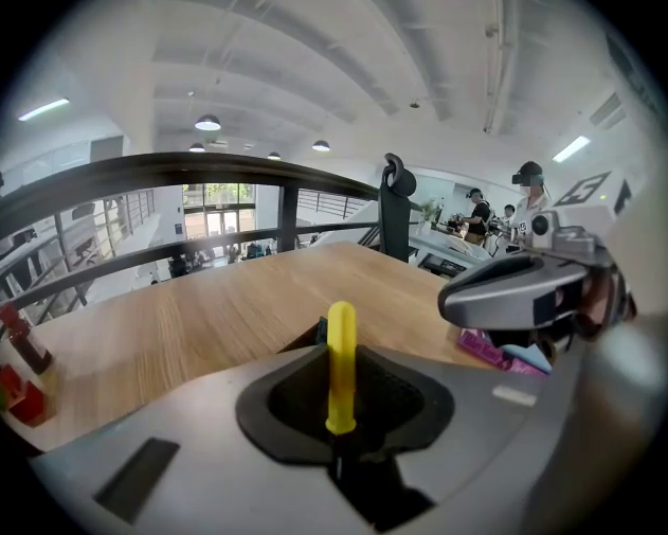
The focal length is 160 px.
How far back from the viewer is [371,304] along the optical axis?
0.298 meters

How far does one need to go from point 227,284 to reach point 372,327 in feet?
0.920

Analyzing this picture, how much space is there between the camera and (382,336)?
0.744 ft

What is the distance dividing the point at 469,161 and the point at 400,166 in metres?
4.363

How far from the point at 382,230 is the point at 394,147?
4.833 m

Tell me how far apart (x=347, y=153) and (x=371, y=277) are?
577.2 cm

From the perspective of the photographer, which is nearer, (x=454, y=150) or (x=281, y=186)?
(x=281, y=186)

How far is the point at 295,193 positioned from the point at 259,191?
7317mm

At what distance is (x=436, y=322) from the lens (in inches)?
10.40

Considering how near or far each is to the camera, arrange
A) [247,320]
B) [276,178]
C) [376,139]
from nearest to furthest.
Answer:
[247,320] → [276,178] → [376,139]

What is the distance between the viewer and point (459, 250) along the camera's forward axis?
94.2 centimetres

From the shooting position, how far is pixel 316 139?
5119 mm

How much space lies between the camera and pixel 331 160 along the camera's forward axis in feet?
16.801

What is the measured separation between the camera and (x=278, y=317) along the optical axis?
0.766ft

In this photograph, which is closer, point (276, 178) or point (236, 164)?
point (236, 164)

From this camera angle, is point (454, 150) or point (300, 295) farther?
point (454, 150)

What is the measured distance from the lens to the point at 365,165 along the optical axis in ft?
14.794

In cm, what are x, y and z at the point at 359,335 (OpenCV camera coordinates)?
(3.8, 10.1, 22.6)

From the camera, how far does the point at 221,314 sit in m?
0.213

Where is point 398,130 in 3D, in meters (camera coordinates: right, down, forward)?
(1.818, -3.895, 3.521)

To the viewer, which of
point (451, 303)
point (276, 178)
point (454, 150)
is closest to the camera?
point (451, 303)

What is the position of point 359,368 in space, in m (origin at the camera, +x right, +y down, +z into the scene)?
(0.016, 0.065, 0.092)

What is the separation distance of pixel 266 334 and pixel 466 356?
1.009 feet
